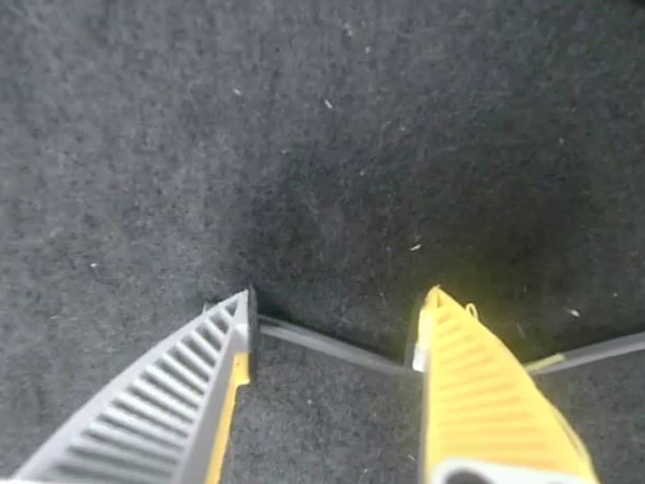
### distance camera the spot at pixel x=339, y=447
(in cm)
About 14.5 centimetres

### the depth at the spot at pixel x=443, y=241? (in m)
About 0.122 metres

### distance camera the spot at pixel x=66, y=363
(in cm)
About 13.7 centimetres

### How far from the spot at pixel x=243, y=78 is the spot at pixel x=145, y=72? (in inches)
About 0.8 inches

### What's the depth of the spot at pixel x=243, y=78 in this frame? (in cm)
About 10.9 centimetres

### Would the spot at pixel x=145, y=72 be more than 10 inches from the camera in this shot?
No

